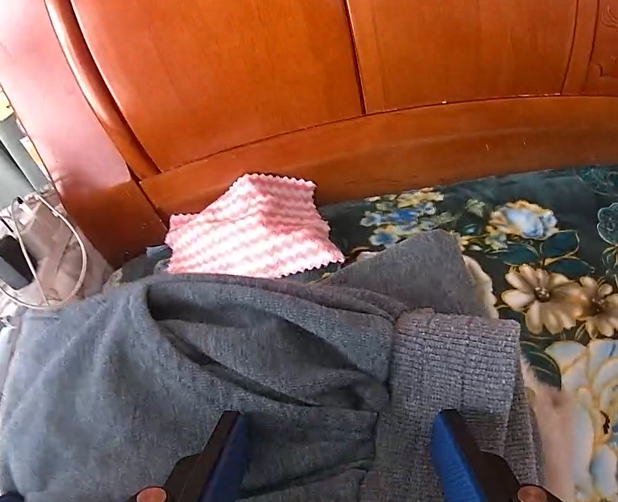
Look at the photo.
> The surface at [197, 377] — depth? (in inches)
Looks like 4.6 inches.
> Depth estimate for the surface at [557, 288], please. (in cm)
Estimated at 37.1 centimeters.
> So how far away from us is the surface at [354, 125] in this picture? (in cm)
Roughly 47.5 centimeters from the viewpoint.
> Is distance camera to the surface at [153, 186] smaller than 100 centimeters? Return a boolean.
true
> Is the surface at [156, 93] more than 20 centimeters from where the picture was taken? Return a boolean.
true
